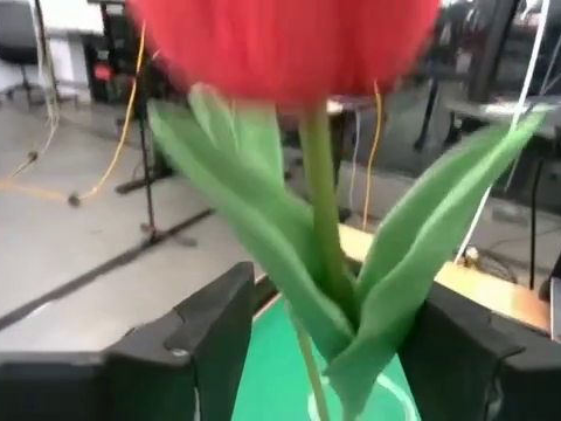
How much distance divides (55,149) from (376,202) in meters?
2.546

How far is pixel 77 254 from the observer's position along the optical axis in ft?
6.075

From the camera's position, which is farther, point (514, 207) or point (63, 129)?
point (63, 129)

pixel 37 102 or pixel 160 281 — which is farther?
pixel 37 102

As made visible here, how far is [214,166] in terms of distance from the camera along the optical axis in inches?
3.08

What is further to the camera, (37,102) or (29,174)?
(37,102)

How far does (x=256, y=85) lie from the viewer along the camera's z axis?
0.062 m

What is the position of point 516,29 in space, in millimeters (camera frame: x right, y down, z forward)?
(520, -398, 821)

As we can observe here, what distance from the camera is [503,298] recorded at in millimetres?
427

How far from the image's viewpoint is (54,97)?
3736mm

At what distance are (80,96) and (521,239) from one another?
395.6 cm

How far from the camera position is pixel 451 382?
0.069 m

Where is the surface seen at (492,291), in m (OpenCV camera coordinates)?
(0.250, 0.096, 0.438)

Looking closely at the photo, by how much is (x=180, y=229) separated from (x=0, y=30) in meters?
3.111

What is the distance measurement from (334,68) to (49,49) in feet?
14.646

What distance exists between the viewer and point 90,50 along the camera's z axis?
3.542 m

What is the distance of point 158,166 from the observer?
107.46 inches

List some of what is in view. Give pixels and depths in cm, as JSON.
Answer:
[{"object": "red tulip", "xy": [290, 47], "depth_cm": 5.8}]
